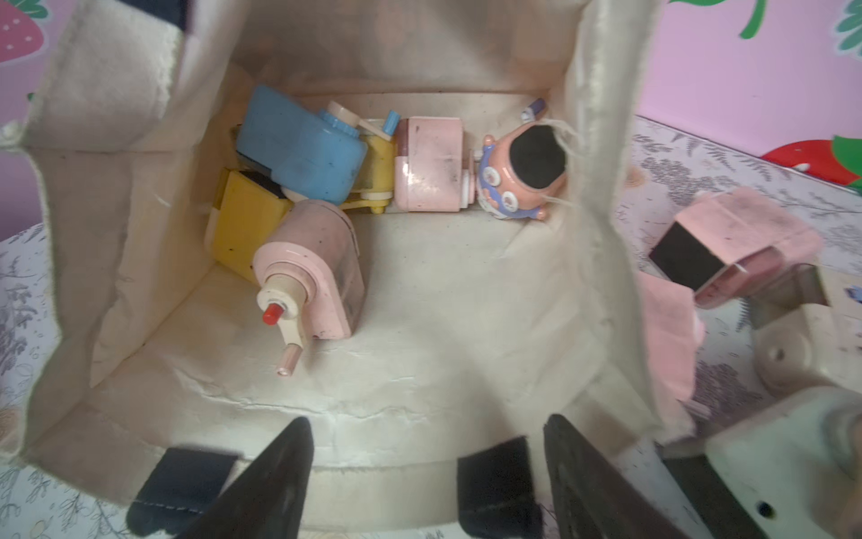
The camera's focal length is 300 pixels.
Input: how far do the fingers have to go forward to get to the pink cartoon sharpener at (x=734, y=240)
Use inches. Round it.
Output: 5 in from the fingertips.
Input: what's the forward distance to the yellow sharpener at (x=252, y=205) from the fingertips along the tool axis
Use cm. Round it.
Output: 19 cm.
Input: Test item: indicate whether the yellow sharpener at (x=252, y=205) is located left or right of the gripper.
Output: Confirmed: left.
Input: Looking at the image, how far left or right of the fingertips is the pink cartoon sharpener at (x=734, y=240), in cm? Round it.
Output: Estimate: 22 cm to the right.
